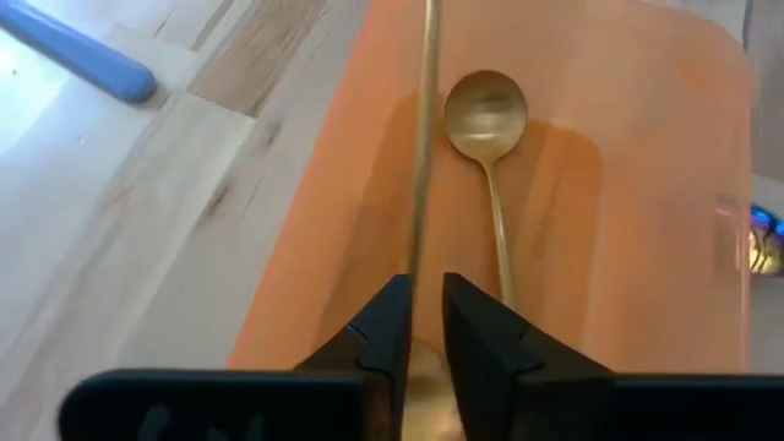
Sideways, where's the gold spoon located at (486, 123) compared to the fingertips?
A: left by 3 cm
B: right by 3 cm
B
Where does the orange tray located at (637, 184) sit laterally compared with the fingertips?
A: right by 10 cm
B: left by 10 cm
A
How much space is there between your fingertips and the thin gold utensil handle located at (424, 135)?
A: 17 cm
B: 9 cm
B
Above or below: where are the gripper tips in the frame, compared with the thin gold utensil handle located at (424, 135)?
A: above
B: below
B
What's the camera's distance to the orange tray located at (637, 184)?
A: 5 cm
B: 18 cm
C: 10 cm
B
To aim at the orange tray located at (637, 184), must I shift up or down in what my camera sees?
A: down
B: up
B
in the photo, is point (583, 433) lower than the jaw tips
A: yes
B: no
A
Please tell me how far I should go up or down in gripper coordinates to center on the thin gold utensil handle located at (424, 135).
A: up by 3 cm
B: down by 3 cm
A
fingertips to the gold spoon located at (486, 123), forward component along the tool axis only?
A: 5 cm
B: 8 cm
B
